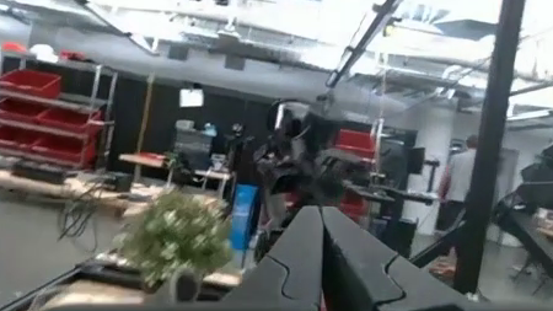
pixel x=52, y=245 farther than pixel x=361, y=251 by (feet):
11.4
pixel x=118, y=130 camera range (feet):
17.9
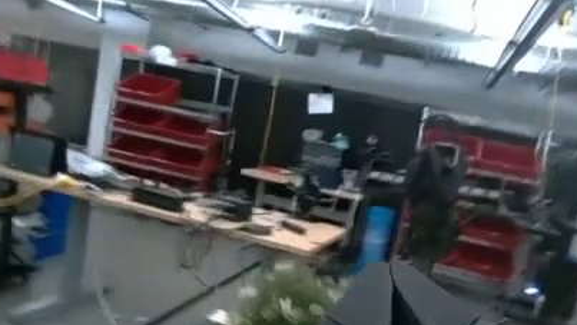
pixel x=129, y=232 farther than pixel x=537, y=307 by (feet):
3.0
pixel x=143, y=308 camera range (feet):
10.4
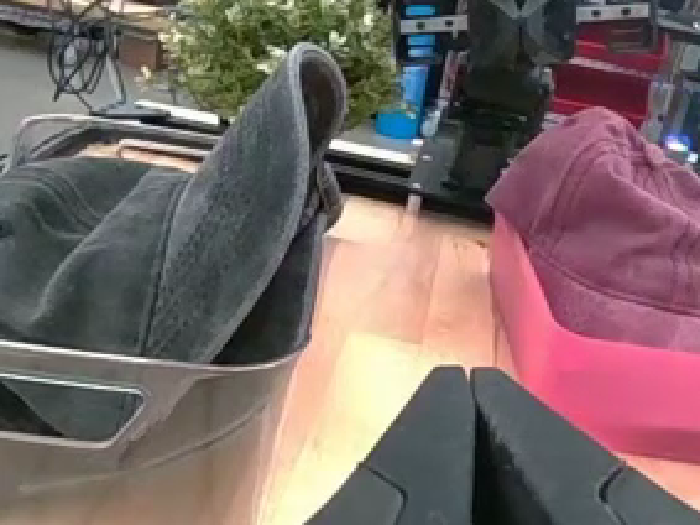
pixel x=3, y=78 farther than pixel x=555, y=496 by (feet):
13.9
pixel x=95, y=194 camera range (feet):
1.2
